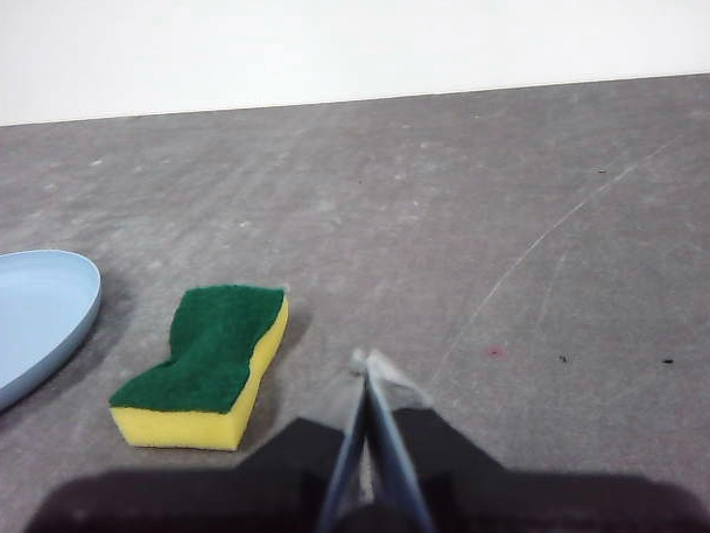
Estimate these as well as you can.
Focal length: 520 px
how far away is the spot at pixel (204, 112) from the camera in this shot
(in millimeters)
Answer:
about 838 millimeters
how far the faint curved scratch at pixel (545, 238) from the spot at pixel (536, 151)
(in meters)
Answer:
about 0.17 meters
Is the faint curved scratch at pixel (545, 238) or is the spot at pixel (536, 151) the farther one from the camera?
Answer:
the spot at pixel (536, 151)
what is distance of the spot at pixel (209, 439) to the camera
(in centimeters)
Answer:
about 27 centimeters
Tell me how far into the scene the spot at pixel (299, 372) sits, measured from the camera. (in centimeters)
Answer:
about 31 centimeters
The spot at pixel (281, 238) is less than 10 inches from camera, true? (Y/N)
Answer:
N
